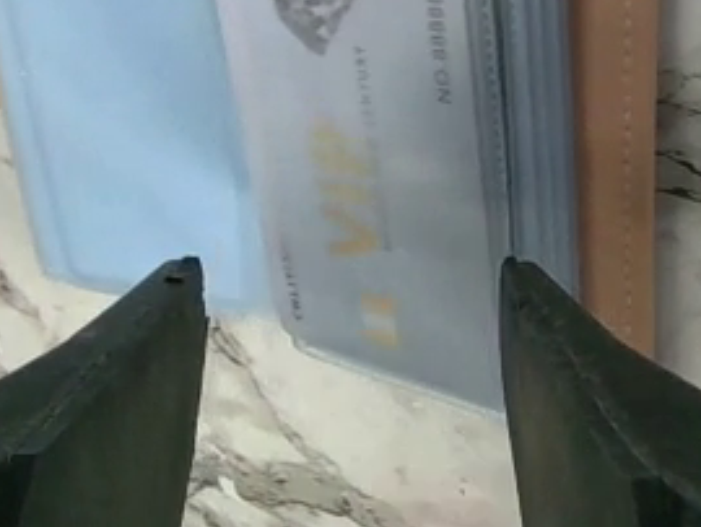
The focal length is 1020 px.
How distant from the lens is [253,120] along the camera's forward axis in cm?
18.9

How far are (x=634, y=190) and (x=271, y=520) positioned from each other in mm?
159

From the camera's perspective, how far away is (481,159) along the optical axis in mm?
161

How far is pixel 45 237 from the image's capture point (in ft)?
0.81

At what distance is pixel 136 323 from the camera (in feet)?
0.38

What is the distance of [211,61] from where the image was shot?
195 millimetres

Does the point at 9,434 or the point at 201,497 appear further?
the point at 201,497

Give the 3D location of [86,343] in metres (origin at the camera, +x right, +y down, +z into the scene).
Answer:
(-0.028, 0.008, 0.111)

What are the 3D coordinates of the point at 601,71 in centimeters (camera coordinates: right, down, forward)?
(3.8, -2.9, 15.2)

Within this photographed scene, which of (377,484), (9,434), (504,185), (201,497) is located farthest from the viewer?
(201,497)

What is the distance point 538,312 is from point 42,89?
147 mm

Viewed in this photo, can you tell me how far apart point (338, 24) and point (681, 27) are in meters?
0.05

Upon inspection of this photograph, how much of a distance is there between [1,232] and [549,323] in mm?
216

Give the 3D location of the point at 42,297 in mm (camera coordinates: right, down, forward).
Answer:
(-87, 9, 294)

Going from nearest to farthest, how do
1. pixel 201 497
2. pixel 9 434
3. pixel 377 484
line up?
pixel 9 434 → pixel 377 484 → pixel 201 497

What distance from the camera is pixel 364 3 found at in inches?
6.28

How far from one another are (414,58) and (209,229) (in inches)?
3.07

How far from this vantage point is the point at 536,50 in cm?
15.0

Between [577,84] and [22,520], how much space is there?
0.11 m

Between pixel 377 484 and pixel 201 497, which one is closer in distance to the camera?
pixel 377 484

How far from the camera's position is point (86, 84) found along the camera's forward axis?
218 mm

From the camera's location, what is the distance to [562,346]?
106 mm

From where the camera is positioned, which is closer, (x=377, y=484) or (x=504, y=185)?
(x=504, y=185)
